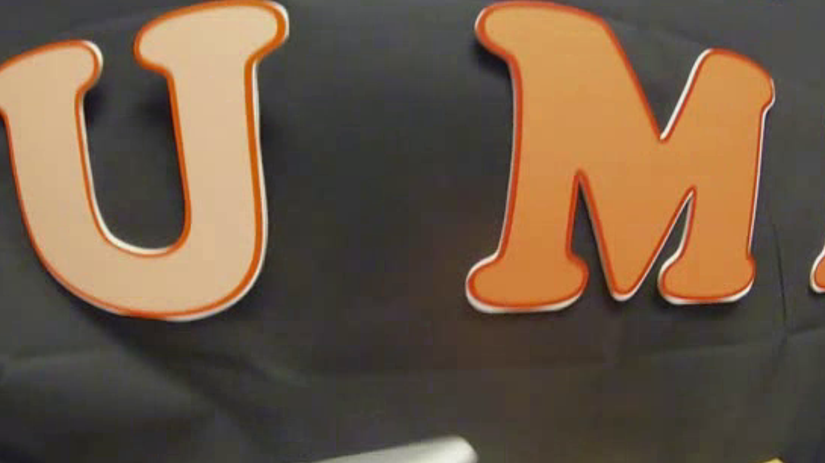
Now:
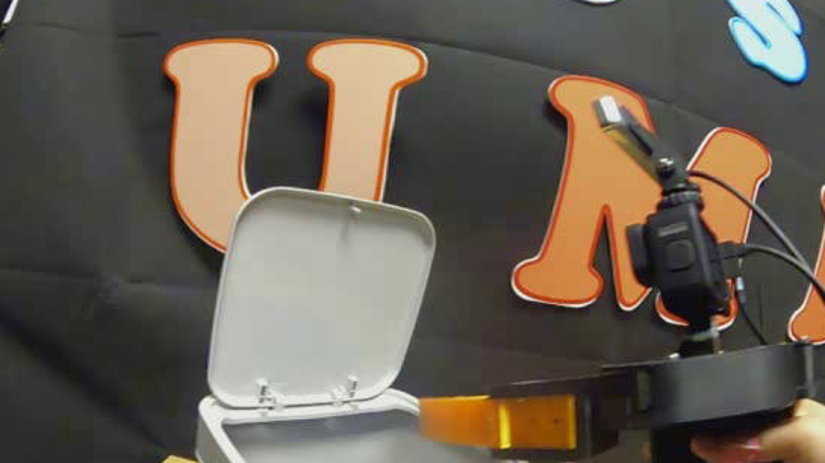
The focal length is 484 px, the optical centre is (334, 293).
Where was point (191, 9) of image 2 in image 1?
[7, 20]
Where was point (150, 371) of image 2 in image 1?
[75, 442]
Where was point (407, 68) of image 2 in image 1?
[264, 32]
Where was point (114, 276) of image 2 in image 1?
[2, 349]
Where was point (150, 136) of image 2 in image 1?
out of view
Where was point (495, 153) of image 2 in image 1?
[413, 125]
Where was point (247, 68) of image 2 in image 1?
[71, 77]
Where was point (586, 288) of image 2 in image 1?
[567, 281]
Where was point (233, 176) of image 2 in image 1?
[86, 212]
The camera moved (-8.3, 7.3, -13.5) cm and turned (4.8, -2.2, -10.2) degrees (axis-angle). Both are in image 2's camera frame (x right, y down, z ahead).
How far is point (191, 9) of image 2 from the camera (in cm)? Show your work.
Match in image 1: (7, 20)
Lens distortion: too large to triangulate
Depth ≈ 52.5 cm
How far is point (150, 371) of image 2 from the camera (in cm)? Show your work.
Match in image 1: (75, 442)
Lens distortion: too large to triangulate
Depth ≈ 66.7 cm
